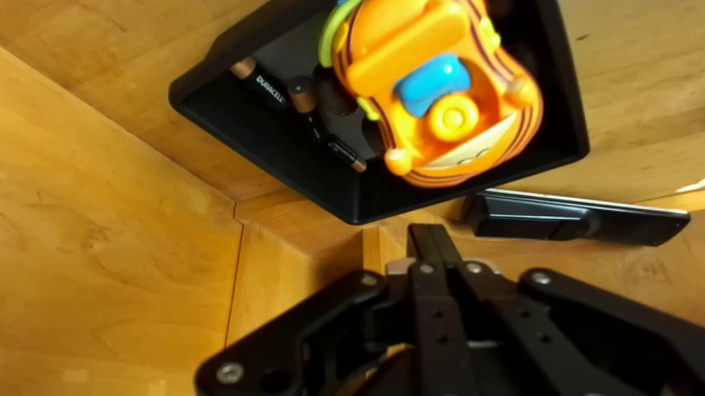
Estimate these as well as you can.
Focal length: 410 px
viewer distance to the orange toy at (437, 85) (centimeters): 15.6
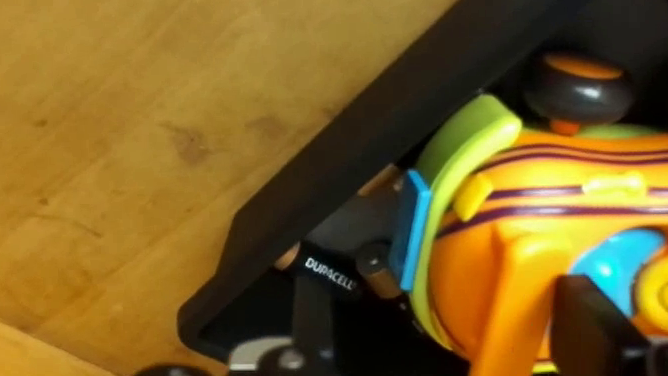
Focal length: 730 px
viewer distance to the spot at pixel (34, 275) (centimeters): 27.0
